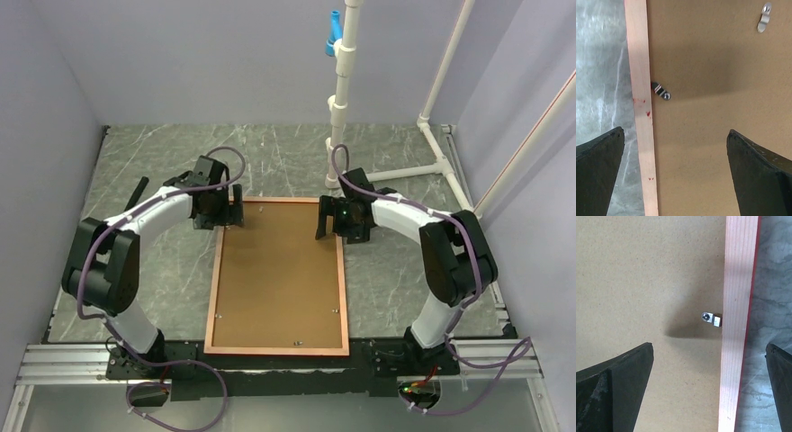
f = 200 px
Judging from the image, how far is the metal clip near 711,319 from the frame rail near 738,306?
2.4 centimeters
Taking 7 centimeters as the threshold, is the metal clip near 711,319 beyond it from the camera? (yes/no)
yes
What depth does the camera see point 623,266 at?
15.1 centimeters
